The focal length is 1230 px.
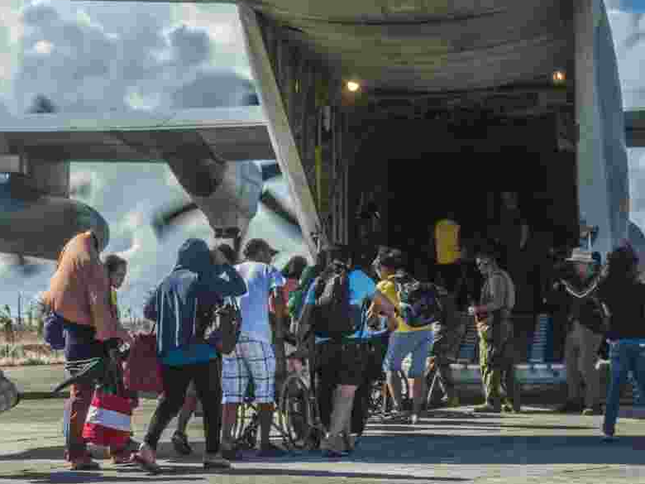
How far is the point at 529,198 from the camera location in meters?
20.4

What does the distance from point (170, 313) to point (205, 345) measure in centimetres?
32

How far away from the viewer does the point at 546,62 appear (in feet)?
52.2

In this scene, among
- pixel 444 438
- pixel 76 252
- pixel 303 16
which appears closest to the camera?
pixel 76 252

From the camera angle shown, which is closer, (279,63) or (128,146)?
(279,63)

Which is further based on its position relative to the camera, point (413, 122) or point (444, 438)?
point (413, 122)

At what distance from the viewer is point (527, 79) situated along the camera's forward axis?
16.8 metres

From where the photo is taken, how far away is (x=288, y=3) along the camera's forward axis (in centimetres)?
1339

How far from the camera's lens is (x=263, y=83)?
47.8 ft

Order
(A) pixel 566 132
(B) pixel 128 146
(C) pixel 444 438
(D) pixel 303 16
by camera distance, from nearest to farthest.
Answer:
(C) pixel 444 438, (D) pixel 303 16, (A) pixel 566 132, (B) pixel 128 146

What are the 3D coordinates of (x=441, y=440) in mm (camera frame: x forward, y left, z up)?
(9711, -931, -1559)

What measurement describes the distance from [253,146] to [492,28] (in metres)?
7.70

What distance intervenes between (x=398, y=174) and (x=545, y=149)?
7.78ft

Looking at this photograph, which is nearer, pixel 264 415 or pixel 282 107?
pixel 264 415

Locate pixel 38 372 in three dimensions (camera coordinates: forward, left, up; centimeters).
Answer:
(2392, 555, -255)

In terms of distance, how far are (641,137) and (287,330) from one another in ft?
42.6

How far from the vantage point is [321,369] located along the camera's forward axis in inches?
347

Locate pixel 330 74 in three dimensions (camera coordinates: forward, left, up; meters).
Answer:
(16.60, -0.11, 2.26)

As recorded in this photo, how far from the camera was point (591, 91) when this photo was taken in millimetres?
13515

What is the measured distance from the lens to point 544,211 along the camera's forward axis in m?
20.3

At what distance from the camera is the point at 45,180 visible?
22.0 meters

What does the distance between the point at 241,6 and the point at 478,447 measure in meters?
6.62

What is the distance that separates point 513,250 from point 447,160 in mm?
2267
